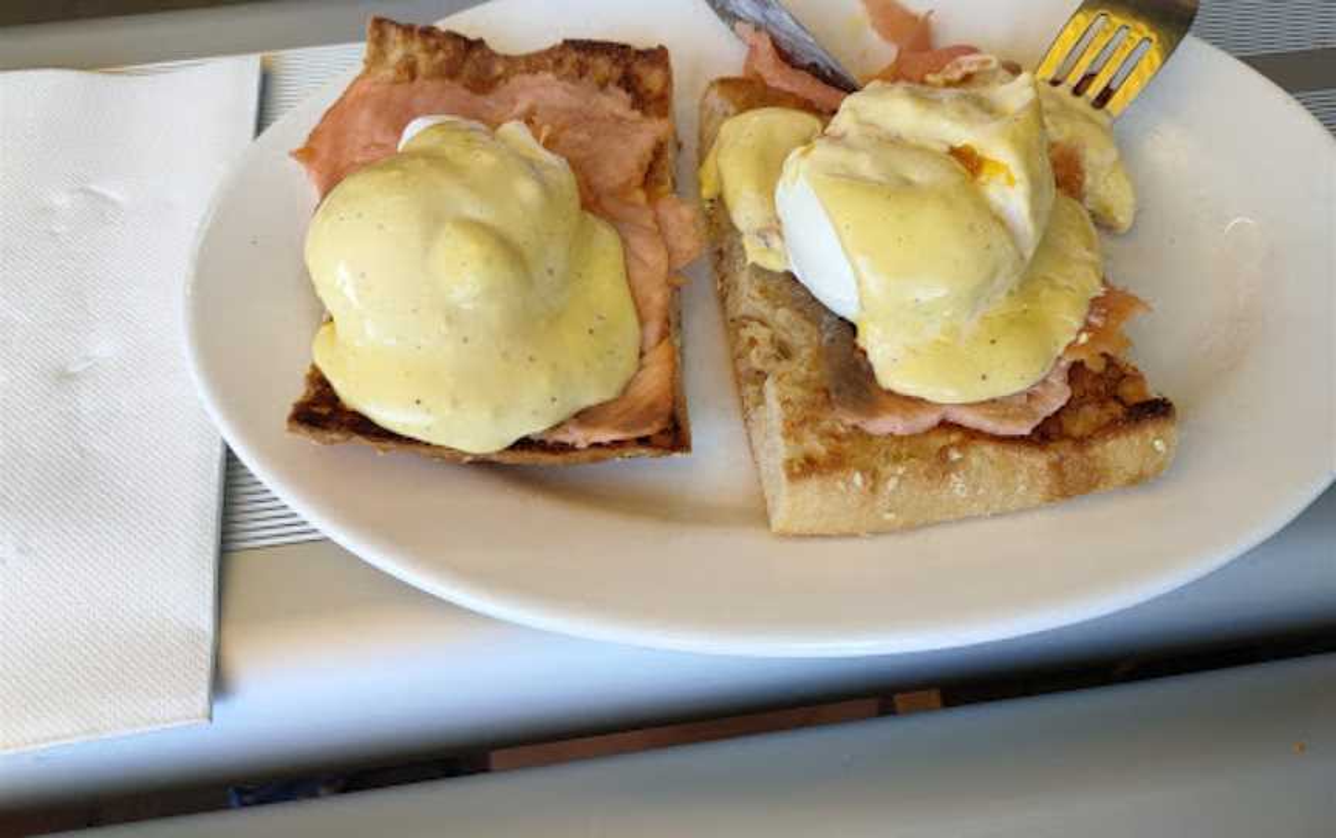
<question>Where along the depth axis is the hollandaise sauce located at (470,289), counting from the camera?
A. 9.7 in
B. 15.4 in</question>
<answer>B</answer>
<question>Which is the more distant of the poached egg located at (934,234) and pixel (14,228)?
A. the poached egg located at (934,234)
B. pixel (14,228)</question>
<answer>B</answer>
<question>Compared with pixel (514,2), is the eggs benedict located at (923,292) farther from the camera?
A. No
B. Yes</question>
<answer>A</answer>
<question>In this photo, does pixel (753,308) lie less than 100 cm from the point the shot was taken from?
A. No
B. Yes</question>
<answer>B</answer>
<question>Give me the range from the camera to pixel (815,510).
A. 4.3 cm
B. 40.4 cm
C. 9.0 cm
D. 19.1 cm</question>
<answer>B</answer>
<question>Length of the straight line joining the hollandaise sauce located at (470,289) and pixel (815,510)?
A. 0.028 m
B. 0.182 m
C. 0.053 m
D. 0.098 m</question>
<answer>D</answer>
